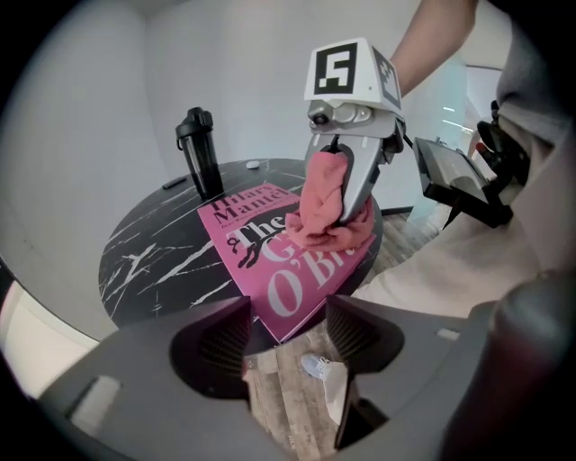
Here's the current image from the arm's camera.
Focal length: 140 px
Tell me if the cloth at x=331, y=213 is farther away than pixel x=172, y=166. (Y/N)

N

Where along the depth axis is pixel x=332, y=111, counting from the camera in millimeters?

Somewhere near 111 mm.

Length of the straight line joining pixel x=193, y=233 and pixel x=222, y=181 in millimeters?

Estimated: 269 mm.

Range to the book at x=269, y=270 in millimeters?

126 mm.

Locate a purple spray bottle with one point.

I can't see the purple spray bottle here.

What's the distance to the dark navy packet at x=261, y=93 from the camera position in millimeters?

I don't see the dark navy packet anywhere in the frame.

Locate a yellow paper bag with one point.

I don't see the yellow paper bag anywhere in the frame.

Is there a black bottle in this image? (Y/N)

Y

